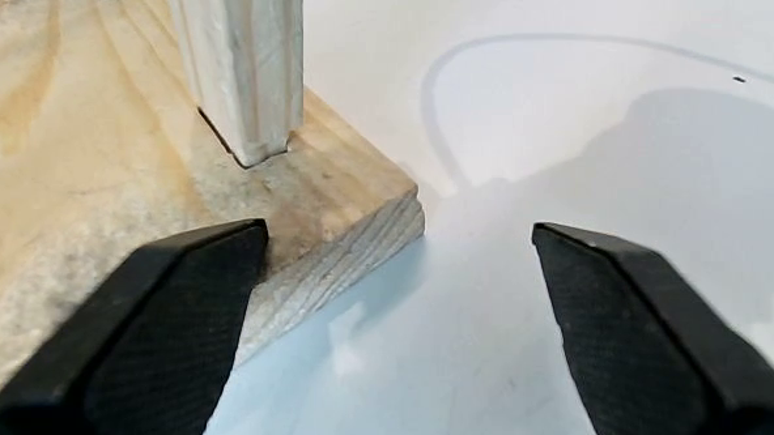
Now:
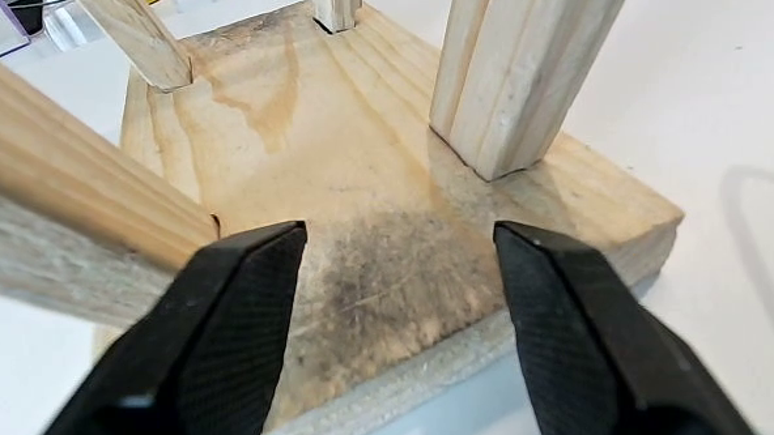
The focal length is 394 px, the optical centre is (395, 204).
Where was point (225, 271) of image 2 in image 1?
on the gripper
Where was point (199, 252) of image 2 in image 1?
on the gripper
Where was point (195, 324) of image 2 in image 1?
on the gripper
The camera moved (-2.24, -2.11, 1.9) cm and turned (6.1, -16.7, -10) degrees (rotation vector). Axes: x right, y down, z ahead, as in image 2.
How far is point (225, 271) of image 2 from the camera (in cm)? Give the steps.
Match in image 1: it moves with the camera, so can't triangulate
Depth by eye ≈ 6.7 cm
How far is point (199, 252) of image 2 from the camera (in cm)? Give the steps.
Match in image 1: it moves with the camera, so can't triangulate
Depth by eye ≈ 7.1 cm
